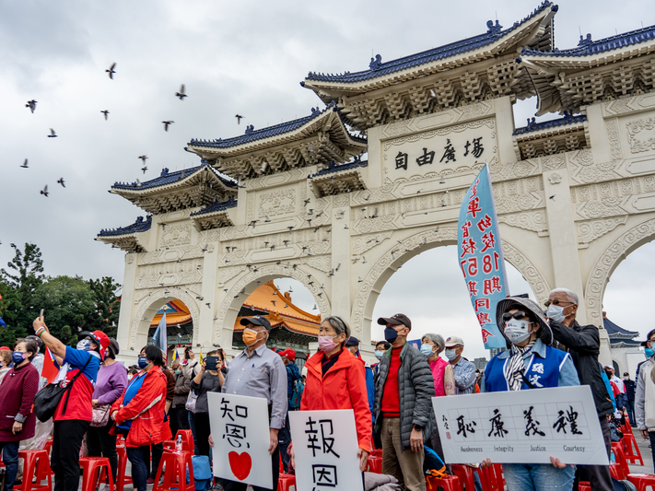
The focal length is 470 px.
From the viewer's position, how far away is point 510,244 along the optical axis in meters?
9.07

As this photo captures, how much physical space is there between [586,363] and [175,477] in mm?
3918

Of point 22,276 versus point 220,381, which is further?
point 22,276

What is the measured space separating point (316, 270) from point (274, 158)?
3336 mm

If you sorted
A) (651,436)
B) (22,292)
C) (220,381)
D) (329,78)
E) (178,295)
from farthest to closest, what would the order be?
(22,292) → (178,295) → (329,78) → (220,381) → (651,436)

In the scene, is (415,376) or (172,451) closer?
(415,376)

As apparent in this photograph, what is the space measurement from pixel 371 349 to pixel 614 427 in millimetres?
5279

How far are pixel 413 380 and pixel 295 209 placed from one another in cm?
877

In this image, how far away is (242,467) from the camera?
320 cm

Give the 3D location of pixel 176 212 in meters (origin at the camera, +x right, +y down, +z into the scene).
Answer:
(-4.48, -0.99, 13.99)

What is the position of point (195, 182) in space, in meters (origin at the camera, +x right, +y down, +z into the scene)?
(-3.72, -1.77, 13.28)

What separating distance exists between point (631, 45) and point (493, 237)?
5.58 meters

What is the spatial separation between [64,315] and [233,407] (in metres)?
25.2

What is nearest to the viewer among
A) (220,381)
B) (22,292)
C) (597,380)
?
(597,380)

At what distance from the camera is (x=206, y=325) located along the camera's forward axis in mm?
12089

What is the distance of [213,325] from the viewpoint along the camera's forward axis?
12053 millimetres

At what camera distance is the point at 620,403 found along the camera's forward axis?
8478 mm

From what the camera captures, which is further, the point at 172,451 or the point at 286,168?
the point at 286,168

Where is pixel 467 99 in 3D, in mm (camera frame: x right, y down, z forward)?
(3059, -3179, 10130)

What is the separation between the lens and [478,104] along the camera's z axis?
9977 mm

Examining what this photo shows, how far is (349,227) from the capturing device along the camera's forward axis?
35.3 ft

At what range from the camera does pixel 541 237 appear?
8.85 m

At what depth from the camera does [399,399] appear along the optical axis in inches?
136
